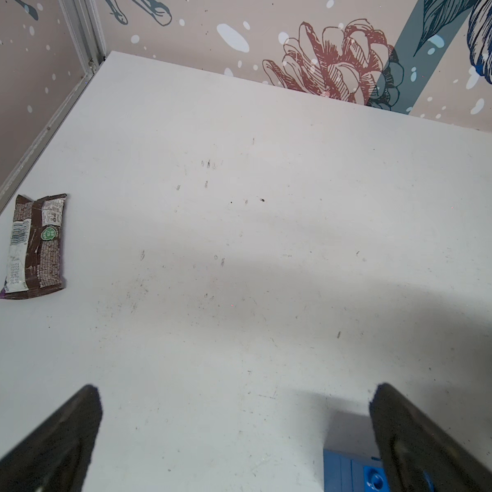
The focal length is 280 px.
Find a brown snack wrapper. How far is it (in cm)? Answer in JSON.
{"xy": [33, 279], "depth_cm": 30.0}
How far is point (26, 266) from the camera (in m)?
0.30
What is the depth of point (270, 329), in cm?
31.4
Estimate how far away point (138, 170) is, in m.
0.40
